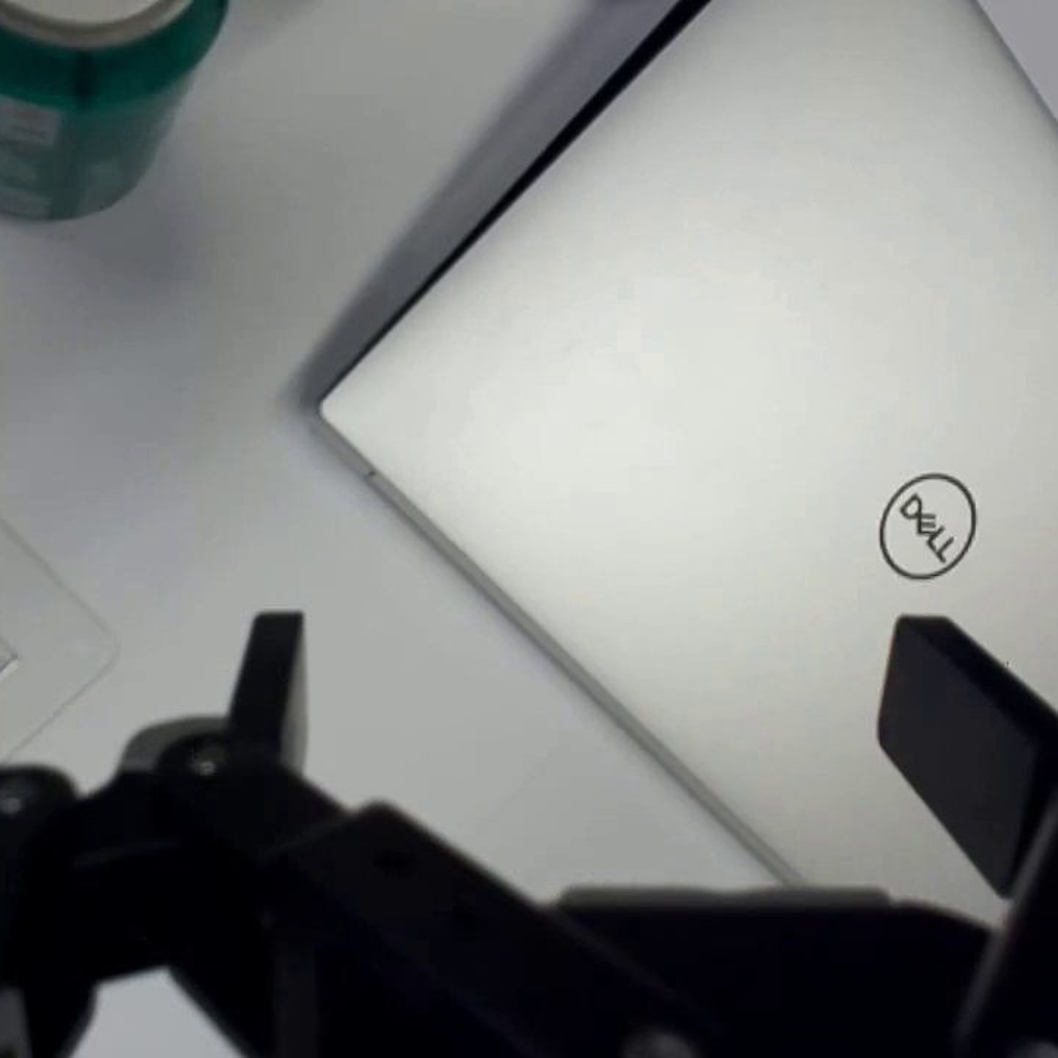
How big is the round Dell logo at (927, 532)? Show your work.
Physical span ~ 3.7 cm
Opposite edges: (927, 473), (927, 579)
Span in the image = 579 - 473 = 106 px
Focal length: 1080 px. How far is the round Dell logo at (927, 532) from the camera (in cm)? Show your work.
Depth = focal length * physical span / span in the image = 1080 * 3.7 / 106 = 37.7 cm
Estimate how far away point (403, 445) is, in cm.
30.9
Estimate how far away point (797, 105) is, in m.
0.343
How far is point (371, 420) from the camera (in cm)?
30.5
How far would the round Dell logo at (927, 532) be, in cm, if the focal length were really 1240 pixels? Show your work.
Depth = focal length * physical span / span in the image = 1240 * 3.7 / 106 = 43.3 cm
